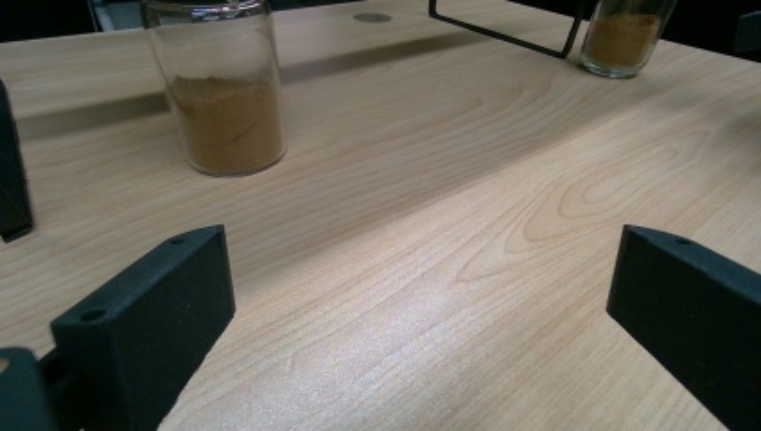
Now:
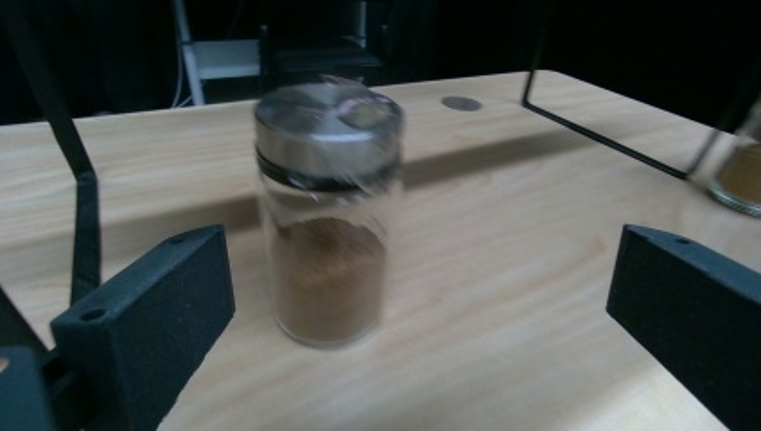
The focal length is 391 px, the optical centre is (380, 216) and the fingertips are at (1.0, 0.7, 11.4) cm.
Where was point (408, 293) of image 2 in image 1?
[307, 141]
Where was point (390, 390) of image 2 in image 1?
[286, 194]
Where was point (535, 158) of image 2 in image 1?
[434, 51]
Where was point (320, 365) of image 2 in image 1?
[226, 186]
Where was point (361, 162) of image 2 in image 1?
out of view
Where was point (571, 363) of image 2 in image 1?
[439, 169]
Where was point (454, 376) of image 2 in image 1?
[341, 183]
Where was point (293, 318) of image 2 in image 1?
[202, 153]
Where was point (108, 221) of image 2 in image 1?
[22, 116]
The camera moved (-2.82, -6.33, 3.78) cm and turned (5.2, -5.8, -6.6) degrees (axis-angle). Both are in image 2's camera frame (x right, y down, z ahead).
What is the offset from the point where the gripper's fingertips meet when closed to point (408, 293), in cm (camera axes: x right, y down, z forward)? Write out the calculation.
Same point in image 1: (307, 141)
Lens distortion: small
Corrected for the turn = (307, 141) rotated by (-5.2, 5.8, 6.6) degrees = (355, 173)
Parallax in y = 173 - 293 = -120 px
Pixels from centre = 173 - 216 = -43 px
Depth = (focal length * move down - pixels from centre * move ahead) / parallax = (391 * (-6.33) - (-43) * 3.78) / (-120) = (-2475.03 - (-162.54)) / (-120) = -2312.49 / (-120) = 19.3 cm
Right of the camera = (x - centre x) * depth / focal length = (408 - 380) * 19.3 / 391 = 1.4 cm
Down from the camera = (y - centre y) * depth / focal length = (293 - 216) * 19.3 / 391 = 3.8 cm
Offset = (right, down, depth) - fingertips = (1.4, 3.8, 19.3) - (1.0, 0.7, 11.4) = (0.4, 3.1, 7.9) cm
Between the fingers? no
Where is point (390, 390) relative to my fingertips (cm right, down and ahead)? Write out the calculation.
Same point in image 1: (286, 194)
Lens distortion: small
Corrected for the turn = (286, 194) rotated by (-5.2, 5.8, 6.6) degrees = (328, 221)
Parallax in y = 221 - 390 = -169 px
Pixels from centre = 221 - 216 = 5 px
Depth = (focal length * move down - pixels from centre * move ahead) / parallax = (391 * (-6.33) - 5 * 3.78) / (-169) = (-2475.03 - 18.9) / (-169) = -2493.93 / (-169) = 14.8 cm
Right of the camera = (x - centre x) * depth / focal length = (390 - 380) * 14.8 / 391 = 0.4 cm
Down from the camera = (y - centre y) * depth / focal length = (390 - 216) * 14.8 / 391 = 6.6 cm
Offset = (right, down, depth) - fingertips = (0.4, 6.6, 14.8) - (1.0, 0.7, 11.4) = (-0.6, 5.9, 3.4) cm
Between the fingers? no
